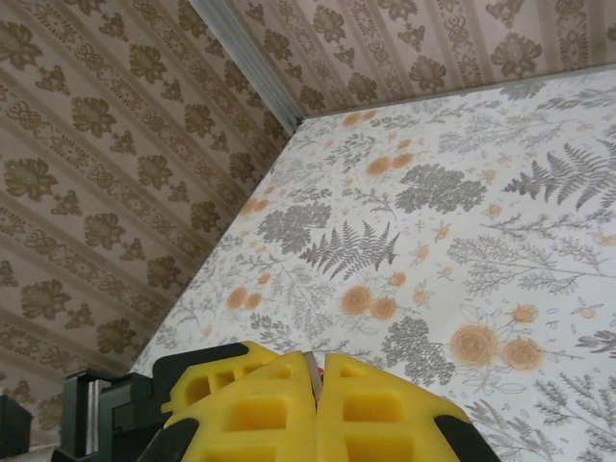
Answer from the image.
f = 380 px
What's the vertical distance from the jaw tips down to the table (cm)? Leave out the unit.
28.1
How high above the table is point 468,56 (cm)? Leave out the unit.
3.7
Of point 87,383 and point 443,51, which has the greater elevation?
point 87,383
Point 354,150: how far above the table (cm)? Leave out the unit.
0.0
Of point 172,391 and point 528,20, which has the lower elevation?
point 528,20
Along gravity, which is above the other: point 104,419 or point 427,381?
point 104,419
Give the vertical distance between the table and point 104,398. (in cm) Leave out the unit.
27.2
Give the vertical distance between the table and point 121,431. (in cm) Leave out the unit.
26.6
